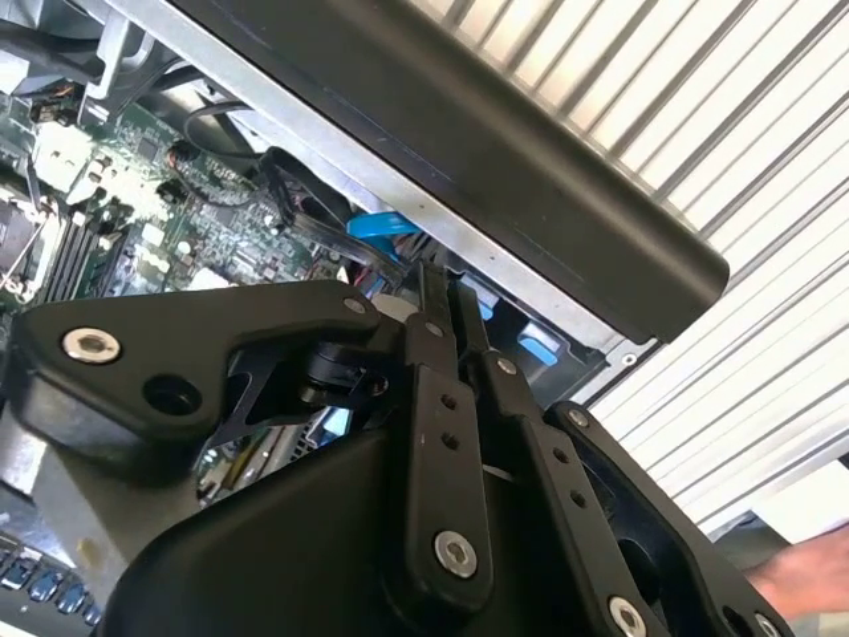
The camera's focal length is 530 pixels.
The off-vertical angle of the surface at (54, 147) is 90°.
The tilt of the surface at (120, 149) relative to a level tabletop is 3°.
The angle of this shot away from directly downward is 31°.
